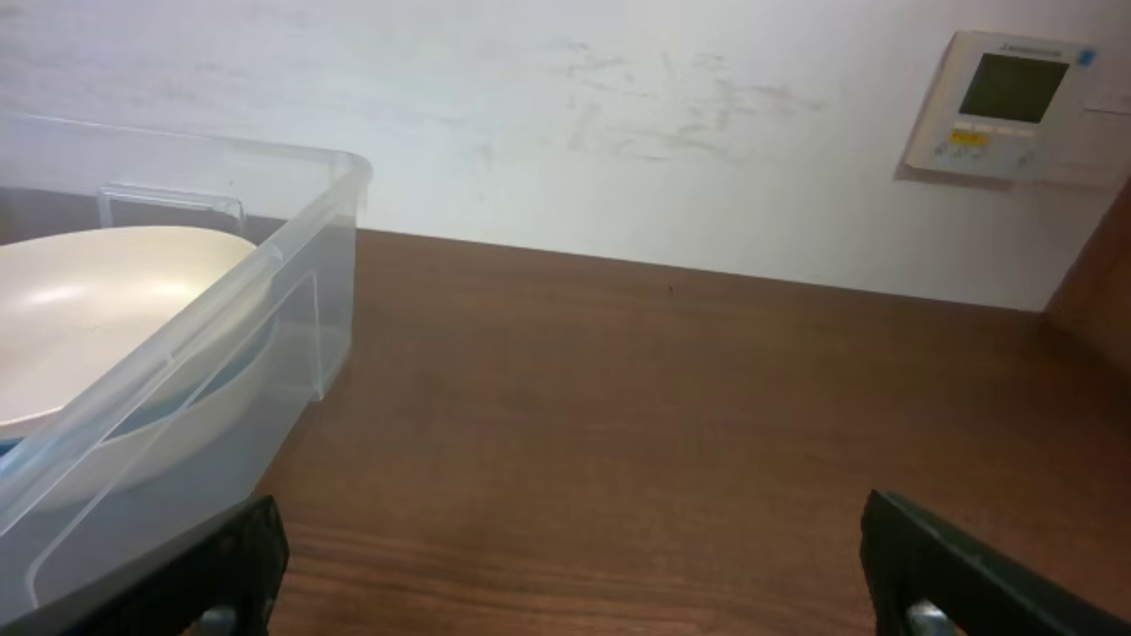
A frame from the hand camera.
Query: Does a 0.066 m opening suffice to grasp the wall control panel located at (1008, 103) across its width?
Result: Nope
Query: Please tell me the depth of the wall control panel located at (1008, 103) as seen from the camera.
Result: The camera sees the wall control panel located at (1008, 103) at a depth of 20 in.
